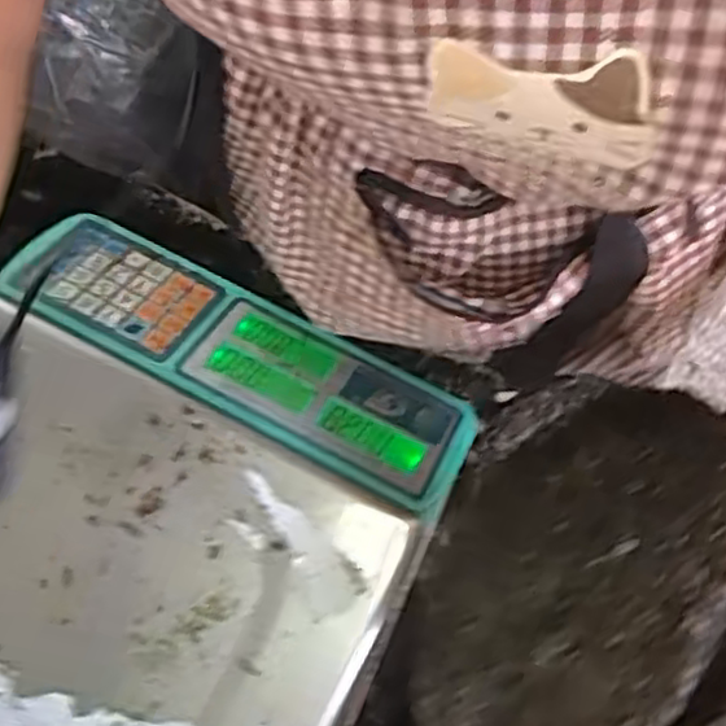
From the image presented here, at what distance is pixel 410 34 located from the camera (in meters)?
0.217

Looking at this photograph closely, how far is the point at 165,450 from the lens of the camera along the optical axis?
52.9 cm

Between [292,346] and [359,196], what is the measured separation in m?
0.216

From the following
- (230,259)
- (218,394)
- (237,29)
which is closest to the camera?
(237,29)

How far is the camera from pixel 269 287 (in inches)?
28.83

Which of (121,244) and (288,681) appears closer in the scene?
(288,681)

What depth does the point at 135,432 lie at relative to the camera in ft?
1.752

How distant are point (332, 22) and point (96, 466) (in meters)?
0.376

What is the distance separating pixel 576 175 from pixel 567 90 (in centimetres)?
5.4

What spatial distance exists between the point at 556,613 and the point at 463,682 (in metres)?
0.056

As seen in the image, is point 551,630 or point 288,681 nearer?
point 551,630

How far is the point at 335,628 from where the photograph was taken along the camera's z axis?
0.508 meters

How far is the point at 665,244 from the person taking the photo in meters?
0.386

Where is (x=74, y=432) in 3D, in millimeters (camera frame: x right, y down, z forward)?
(-172, 39, 537)

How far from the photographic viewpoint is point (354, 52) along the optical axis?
227 millimetres

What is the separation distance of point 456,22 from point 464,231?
18.4 cm

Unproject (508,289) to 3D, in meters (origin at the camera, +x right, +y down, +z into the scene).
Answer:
(0.075, -0.038, 0.429)

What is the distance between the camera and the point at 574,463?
1.505 ft

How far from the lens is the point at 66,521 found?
525 mm

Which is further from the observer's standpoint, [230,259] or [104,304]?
[230,259]

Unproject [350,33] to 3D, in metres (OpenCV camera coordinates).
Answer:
(-0.003, -0.088, 0.221)

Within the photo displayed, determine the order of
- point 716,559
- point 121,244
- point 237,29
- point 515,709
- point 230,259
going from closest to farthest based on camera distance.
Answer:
point 237,29 → point 716,559 → point 515,709 → point 121,244 → point 230,259
